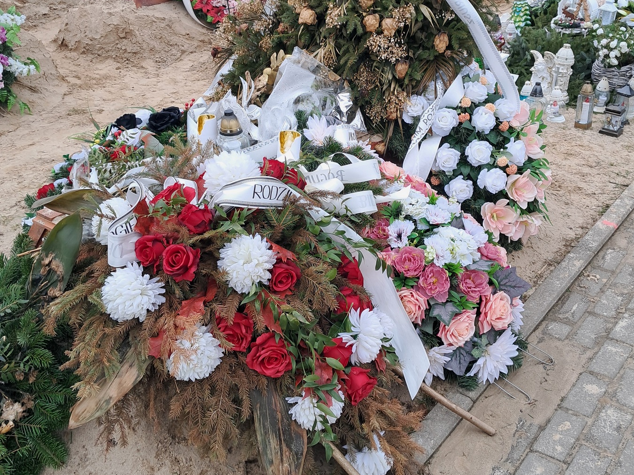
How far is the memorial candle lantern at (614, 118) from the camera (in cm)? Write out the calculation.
Opposite edges: (616, 104), (610, 136)
Actual size ≈ 17.5 cm
Size in pixels = √((616 - 610)² + (136 - 104)²) = 33 px
Focal length ≈ 750 px
Depth = focal length · actual size / size in pixels = 750 · 17.5 / 33 = 397.7 cm
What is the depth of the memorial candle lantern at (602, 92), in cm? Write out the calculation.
Opposite edges: (603, 76), (601, 113)
Actual size ≈ 21.6 cm
Size in pixels = √((603 - 601)² + (113 - 76)²) = 37 px
Depth = focal length · actual size / size in pixels = 750 · 21.6 / 37 = 437.8 cm
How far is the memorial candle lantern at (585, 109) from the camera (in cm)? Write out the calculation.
Opposite edges: (587, 82), (582, 129)
Actual size ≈ 26.2 cm
Size in pixels = √((587 - 582)² + (129 - 82)²) = 47 px
Depth = focal length · actual size / size in pixels = 750 · 26.2 / 47 = 418.1 cm
